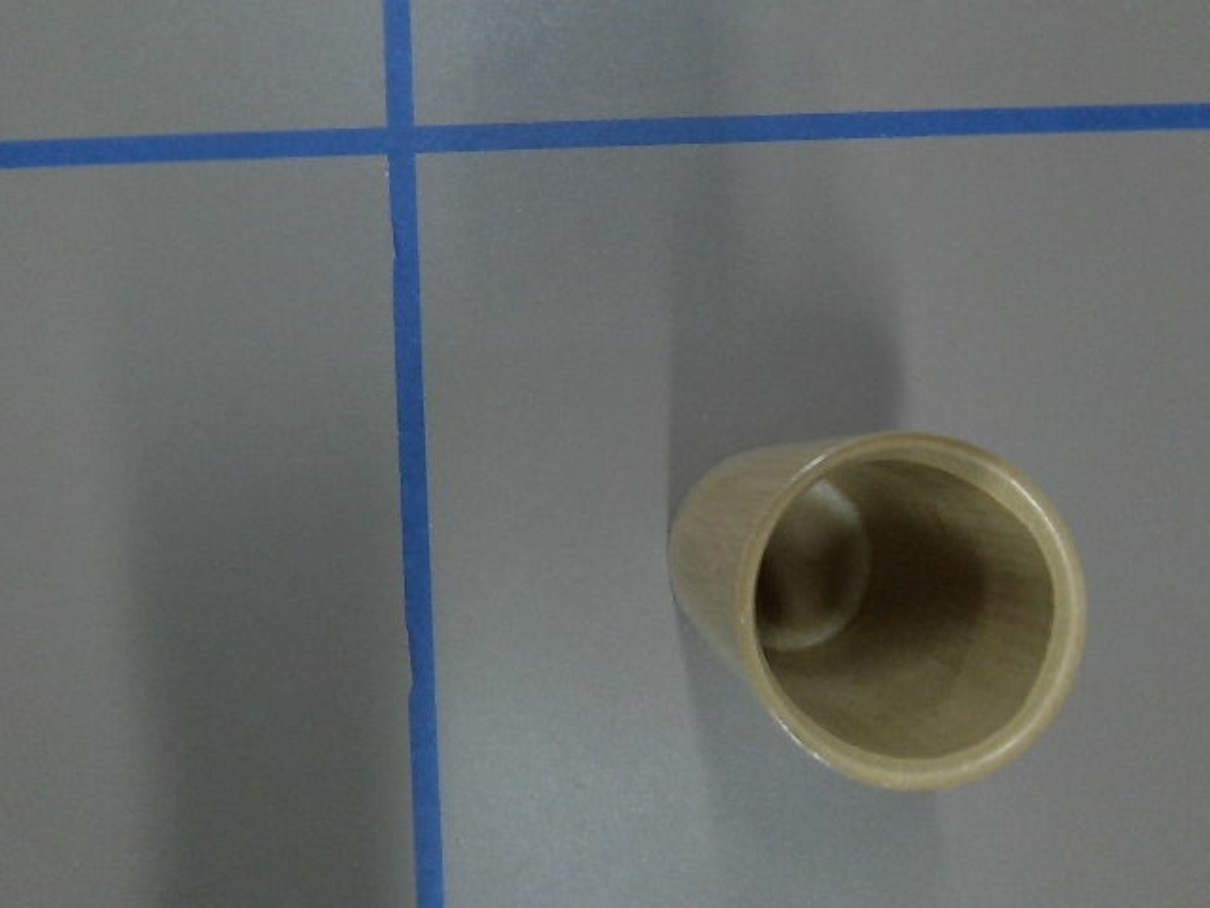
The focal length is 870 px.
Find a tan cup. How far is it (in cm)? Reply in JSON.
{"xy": [889, 581], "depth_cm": 30.7}
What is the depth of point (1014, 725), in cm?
18.3
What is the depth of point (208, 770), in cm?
32.2
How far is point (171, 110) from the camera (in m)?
0.32
